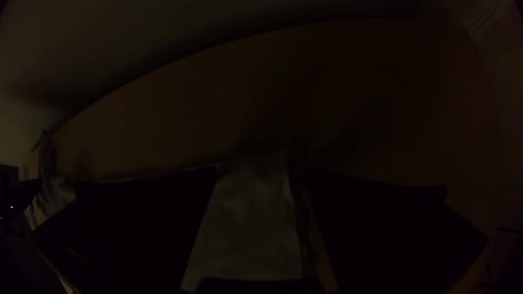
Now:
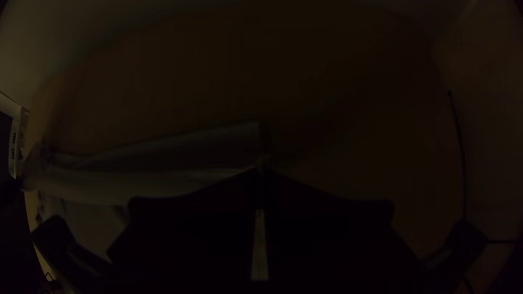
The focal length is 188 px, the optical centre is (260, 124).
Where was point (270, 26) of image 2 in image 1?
[305, 94]
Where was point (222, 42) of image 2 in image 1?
[215, 146]
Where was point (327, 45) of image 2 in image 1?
[407, 128]
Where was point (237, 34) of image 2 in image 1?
[241, 123]
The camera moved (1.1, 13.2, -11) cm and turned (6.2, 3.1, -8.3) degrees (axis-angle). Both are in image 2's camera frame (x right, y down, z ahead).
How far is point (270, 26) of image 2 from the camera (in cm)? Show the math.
Match in image 1: (305, 94)
Lens distortion: too large to triangulate
Estimated depth ≈ 23.2 cm
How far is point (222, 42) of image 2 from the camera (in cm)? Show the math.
Match in image 1: (215, 146)
Lens distortion: too large to triangulate
Estimated depth ≈ 22.8 cm
